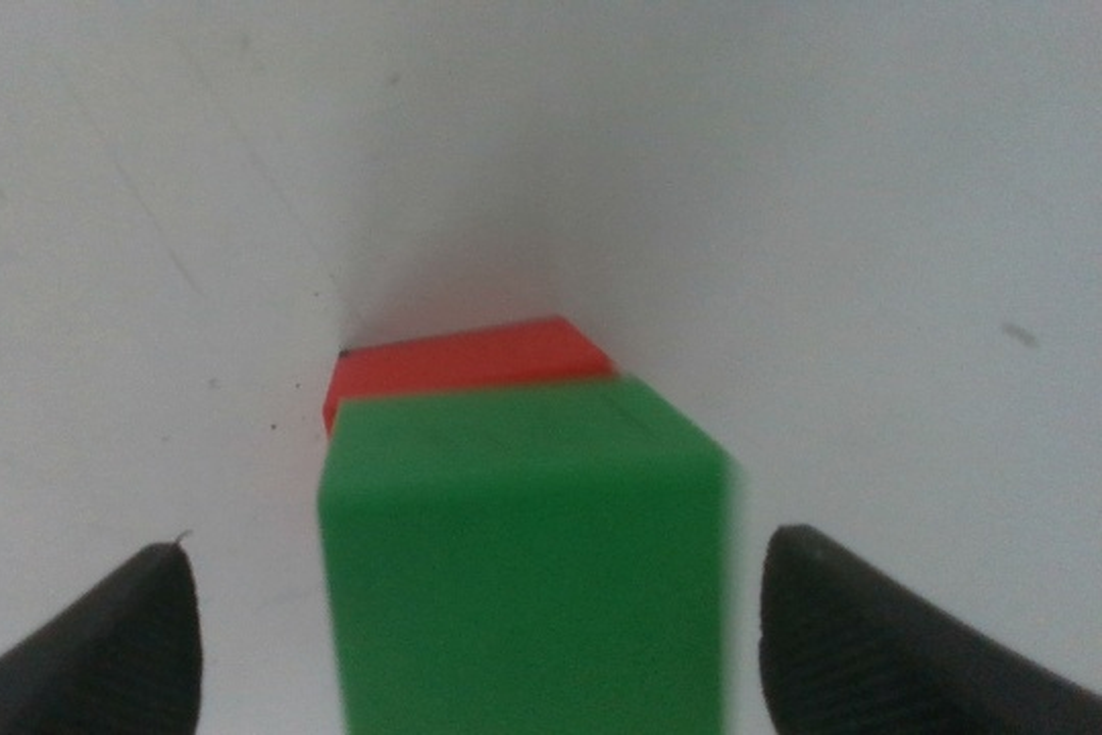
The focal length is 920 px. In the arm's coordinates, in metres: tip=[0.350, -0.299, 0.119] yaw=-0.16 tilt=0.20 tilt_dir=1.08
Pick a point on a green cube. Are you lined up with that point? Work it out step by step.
Green cube: pixel (523, 503)
Where the gripper would land: (485, 581)
Gap right in the picture ~ 0.005 m
Gap up in the picture ~ 0.010 m
Picture right, in the arm's axes = (cos(yaw), sin(yaw)) = (cos(-0.16), sin(-0.16)) = (0.987, -0.159)
Picture up, in the arm's axes = (-sin(yaw), cos(yaw)) = (0.159, 0.987)
Move = gap right * picture right + gap up * picture up = 0.005 * (0.987, -0.159) + 0.010 * (0.159, 0.987) = (0.007, 0.009) m
Goal = tip + move = (0.350, -0.299) + (0.007, 0.009) = (0.357, -0.290) m
Distance to move = sqrt(0.007**2 + 0.009**2) = 0.011 m
Lined up (within 0.02 m)? 0.011 < 0.02, so yes
